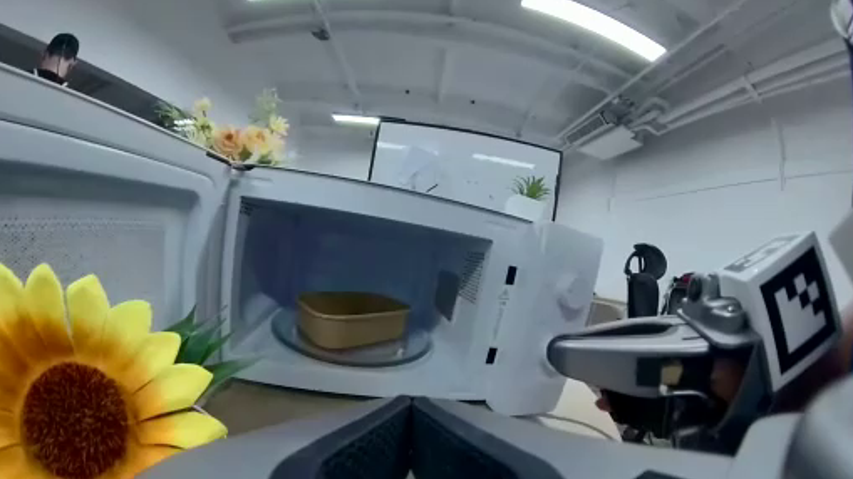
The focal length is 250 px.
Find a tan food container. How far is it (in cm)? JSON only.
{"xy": [352, 320], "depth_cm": 31.9}
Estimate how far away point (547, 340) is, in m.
0.272
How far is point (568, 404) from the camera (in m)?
0.346
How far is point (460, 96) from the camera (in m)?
3.442
